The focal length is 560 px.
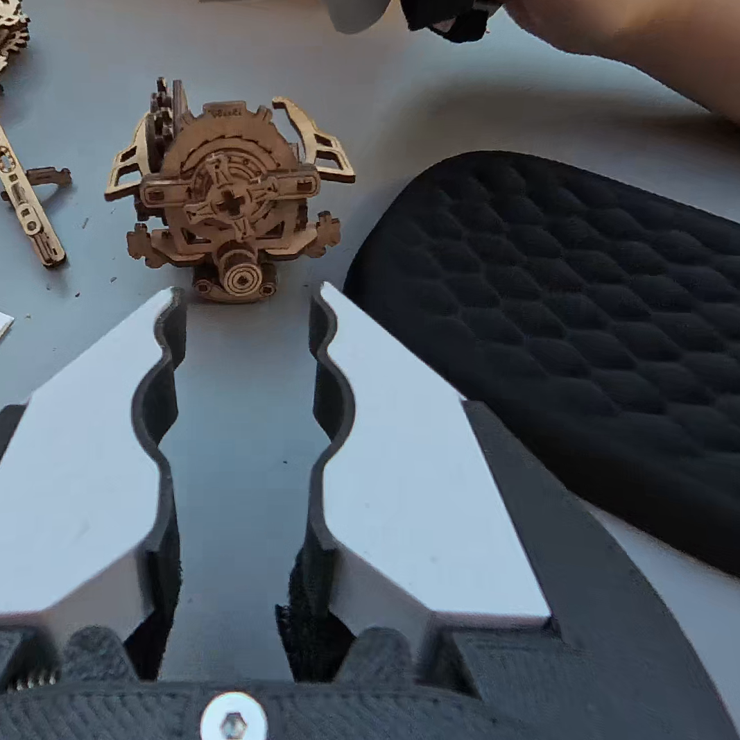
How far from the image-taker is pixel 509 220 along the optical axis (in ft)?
0.730

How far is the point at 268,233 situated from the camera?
0.601 feet

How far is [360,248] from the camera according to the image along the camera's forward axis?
0.702 ft

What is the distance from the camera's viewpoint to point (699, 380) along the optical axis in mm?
195

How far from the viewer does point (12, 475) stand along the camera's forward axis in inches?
2.84

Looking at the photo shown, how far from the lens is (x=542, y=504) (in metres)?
0.084

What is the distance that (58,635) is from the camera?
0.059m

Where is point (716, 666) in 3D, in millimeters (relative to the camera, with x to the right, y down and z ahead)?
(84, 75, 171)

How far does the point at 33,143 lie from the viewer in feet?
0.759

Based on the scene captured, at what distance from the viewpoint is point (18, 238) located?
203 millimetres
